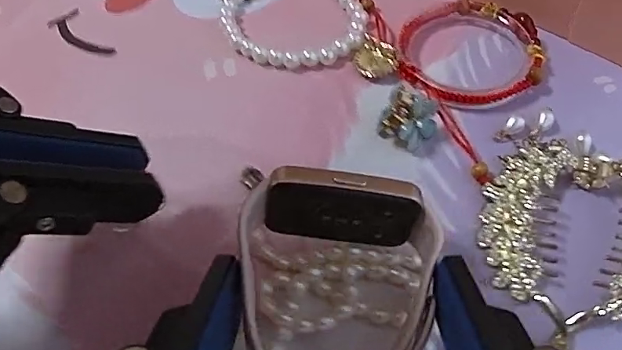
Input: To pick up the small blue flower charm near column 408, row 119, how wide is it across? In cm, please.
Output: Roughly 2.0 centimetres.
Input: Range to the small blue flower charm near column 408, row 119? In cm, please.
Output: Roughly 17.2 centimetres.
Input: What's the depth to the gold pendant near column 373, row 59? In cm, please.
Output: Roughly 19.7 centimetres.
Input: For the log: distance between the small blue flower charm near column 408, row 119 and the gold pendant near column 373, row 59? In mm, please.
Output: Roughly 37 millimetres.
